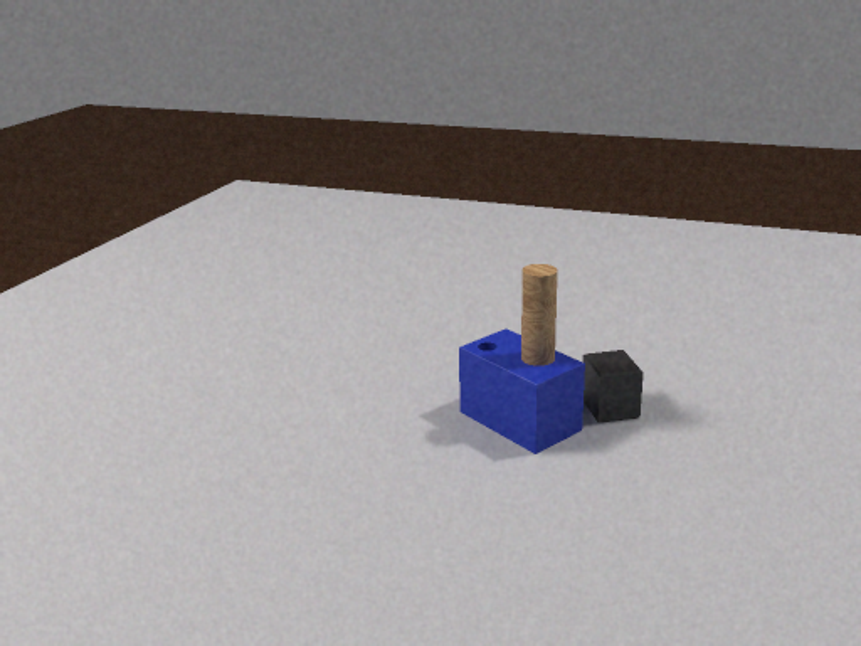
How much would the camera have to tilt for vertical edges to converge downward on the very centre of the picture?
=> 66°
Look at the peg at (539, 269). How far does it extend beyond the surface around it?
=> 5.7 centimeters
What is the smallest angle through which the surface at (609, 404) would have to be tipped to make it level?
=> 90°
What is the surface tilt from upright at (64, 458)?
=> 90°
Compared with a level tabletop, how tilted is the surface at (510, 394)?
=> 90°
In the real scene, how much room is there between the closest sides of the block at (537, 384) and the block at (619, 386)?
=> 1.3 centimeters
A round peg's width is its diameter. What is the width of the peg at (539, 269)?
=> 2.0 centimeters
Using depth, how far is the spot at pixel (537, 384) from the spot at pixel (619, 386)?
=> 6.7 centimeters
